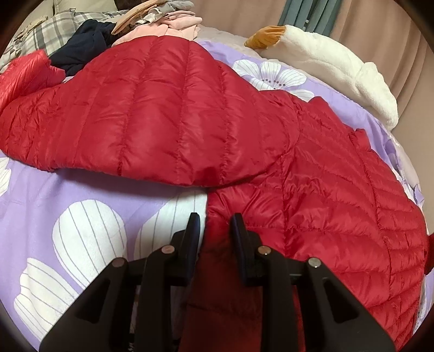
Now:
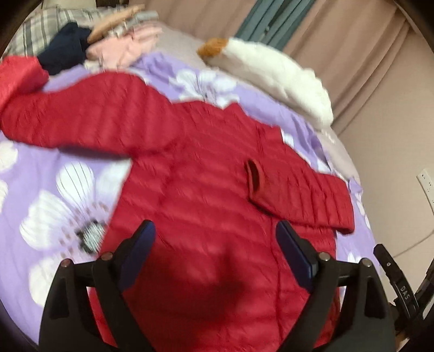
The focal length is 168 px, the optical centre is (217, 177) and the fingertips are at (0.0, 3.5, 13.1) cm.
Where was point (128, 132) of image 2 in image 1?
[197, 137]
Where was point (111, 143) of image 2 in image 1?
[161, 164]
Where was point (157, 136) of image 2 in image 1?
[254, 145]
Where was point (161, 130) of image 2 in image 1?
[259, 135]
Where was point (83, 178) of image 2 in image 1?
[103, 235]
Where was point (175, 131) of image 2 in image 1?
[279, 136]
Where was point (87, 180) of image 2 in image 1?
[111, 239]
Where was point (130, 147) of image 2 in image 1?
[204, 172]
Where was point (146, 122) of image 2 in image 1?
[229, 116]
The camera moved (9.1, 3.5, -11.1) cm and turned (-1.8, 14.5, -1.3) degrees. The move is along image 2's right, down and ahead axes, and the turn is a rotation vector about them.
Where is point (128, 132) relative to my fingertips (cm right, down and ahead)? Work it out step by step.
In image 1: (197, 137)
Lens distortion: too large to triangulate
Depth by eye ≈ 21.7 cm
Right of the camera ≈ -13.2 cm
Down from the camera ≈ -6.7 cm
Offset = (right, down, depth) − fingertips = (-13.2, -6.7, 21.7) − (0.0, 3.5, 13.1) = (-13.2, -10.2, 8.6) cm
Between the fingers? no
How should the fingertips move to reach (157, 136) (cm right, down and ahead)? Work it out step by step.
In image 1: (254, 145)
Lens distortion: too large to triangulate
Depth by eye ≈ 24.8 cm
Right of the camera ≈ -9.5 cm
Down from the camera ≈ -6.5 cm
Offset = (right, down, depth) − fingertips = (-9.5, -6.5, 24.8) − (0.0, 3.5, 13.1) = (-9.5, -10.0, 11.7) cm
Between the fingers? no
